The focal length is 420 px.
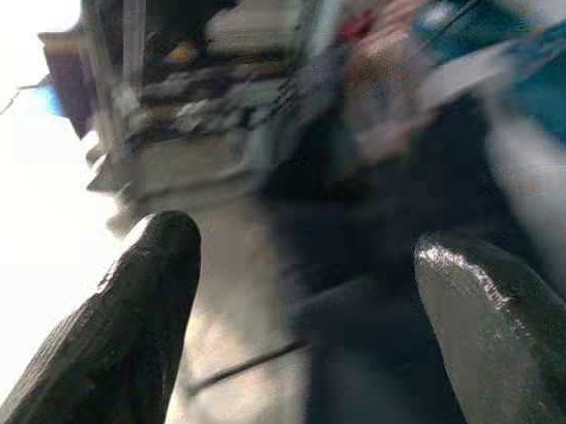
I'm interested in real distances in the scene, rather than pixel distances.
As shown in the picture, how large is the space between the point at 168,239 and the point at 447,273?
2.18 inches

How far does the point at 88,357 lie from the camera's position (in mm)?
57

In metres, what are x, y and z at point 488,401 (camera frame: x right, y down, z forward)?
(0.034, 0.031, 0.068)

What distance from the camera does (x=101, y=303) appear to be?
0.064 m

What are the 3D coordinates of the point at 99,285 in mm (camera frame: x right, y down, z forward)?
(-31, 12, 70)

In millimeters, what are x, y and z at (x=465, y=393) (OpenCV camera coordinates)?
(33, 33, 75)

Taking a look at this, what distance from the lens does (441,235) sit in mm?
93

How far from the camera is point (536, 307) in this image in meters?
0.064

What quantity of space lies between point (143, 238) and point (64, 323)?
0.073 ft

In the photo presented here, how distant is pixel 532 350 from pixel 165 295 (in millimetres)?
58

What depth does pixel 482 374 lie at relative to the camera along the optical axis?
0.070 meters

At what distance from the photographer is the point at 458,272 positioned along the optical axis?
7.9cm

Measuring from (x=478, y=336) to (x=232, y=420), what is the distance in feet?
2.860

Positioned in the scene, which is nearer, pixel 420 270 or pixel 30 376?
pixel 30 376

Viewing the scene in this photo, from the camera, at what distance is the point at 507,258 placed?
75 millimetres

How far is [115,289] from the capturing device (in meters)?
0.067

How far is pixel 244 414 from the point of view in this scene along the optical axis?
0.844 metres
